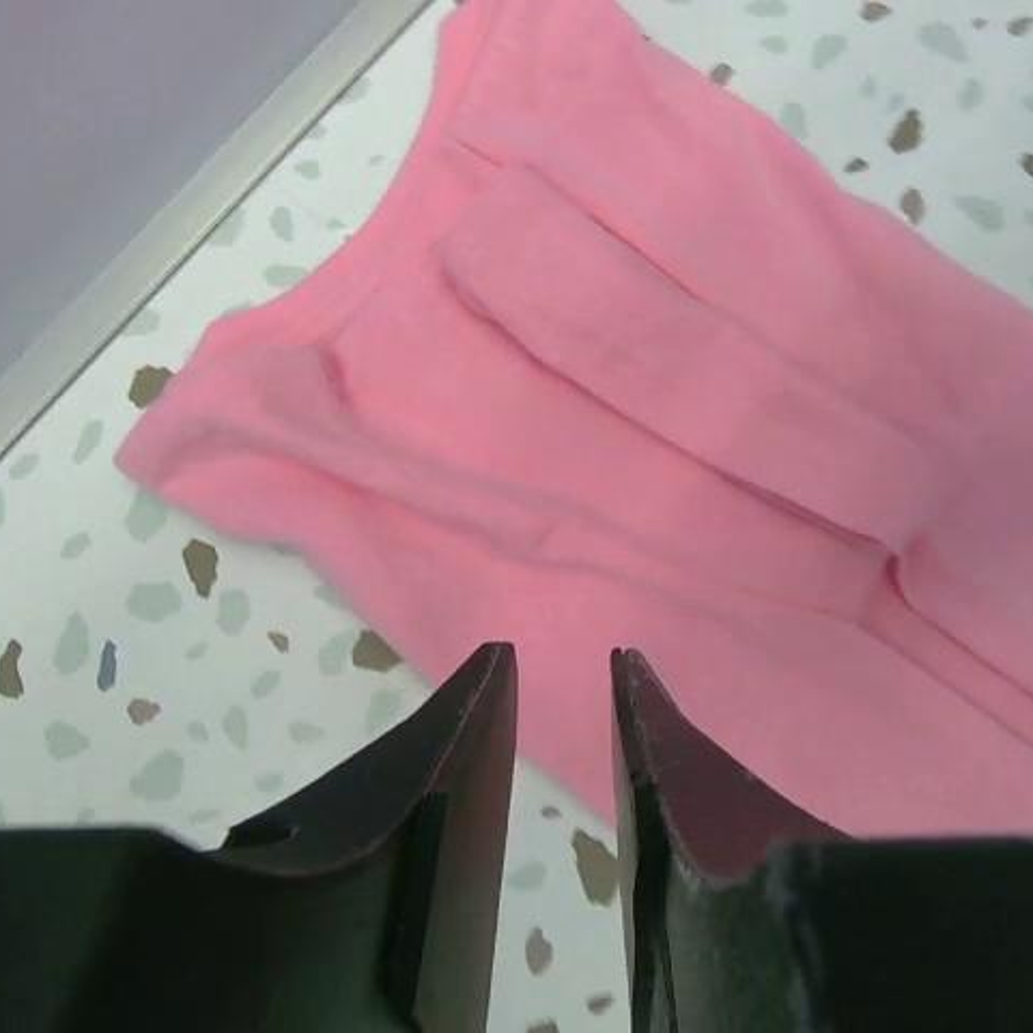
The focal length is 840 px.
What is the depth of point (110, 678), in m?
0.283
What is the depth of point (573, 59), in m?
0.312
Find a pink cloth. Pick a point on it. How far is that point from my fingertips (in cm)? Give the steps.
Where the fingertips would meet: at (561, 662), depth ≈ 14.8 cm
Pink cloth: at (625, 386), depth ≈ 28.6 cm
Forward = object depth - fingertip depth = 28.6 - 14.8 = 13.8 cm
Right of the fingertips ≈ 1.4 cm
Down from the fingertips ≈ -7.1 cm
Straight-line distance = √(forward² + right² + down²) = √(13.8² + 1.4² + (-7.1)²) = 15.6 cm
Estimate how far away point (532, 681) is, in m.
0.281
